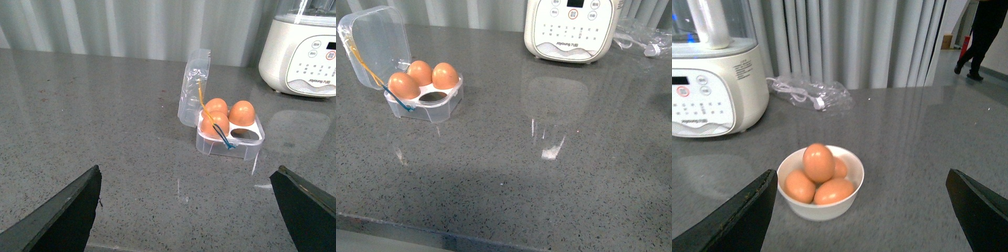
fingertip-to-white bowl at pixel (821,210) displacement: 3.0 cm left, then 13.4 cm down, then 8.6 cm forward.
